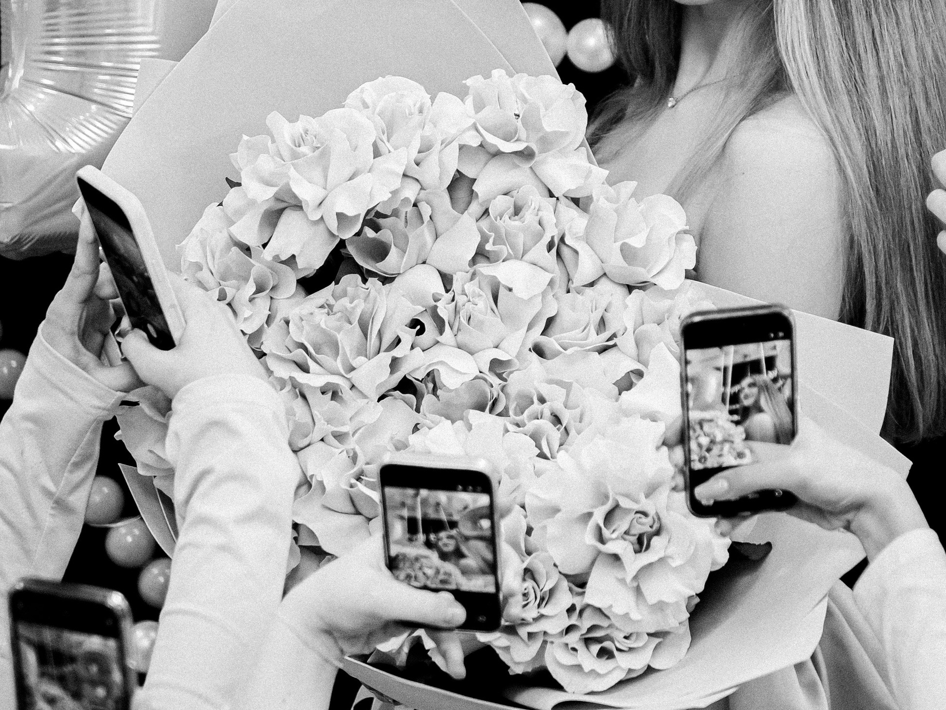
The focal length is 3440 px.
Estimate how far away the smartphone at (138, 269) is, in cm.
231.0
